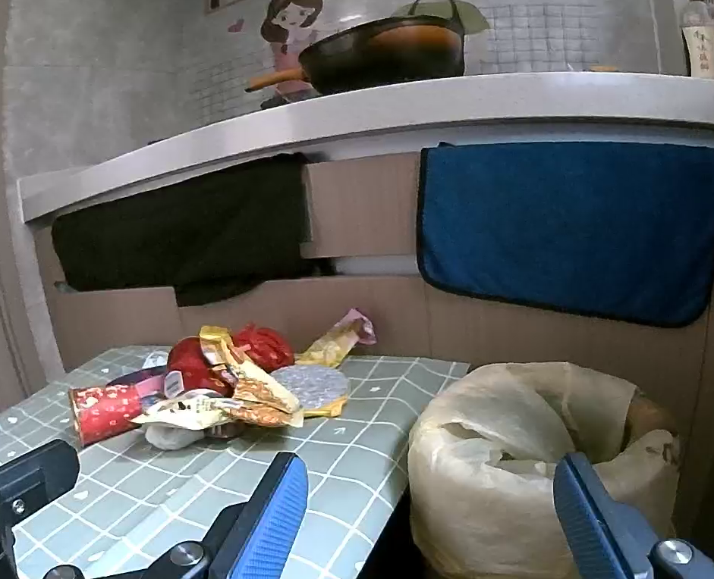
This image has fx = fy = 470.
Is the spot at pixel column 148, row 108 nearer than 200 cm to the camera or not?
yes
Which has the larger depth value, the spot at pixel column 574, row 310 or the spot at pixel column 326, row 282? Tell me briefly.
That would be the spot at pixel column 326, row 282.
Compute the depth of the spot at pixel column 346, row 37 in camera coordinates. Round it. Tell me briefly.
Maybe 71 cm.
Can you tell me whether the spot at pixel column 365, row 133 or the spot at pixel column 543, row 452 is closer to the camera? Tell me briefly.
The spot at pixel column 543, row 452.
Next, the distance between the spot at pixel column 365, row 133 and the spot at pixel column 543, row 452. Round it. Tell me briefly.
Just about 41 cm.
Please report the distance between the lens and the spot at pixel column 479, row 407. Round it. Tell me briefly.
Approximately 40 cm.
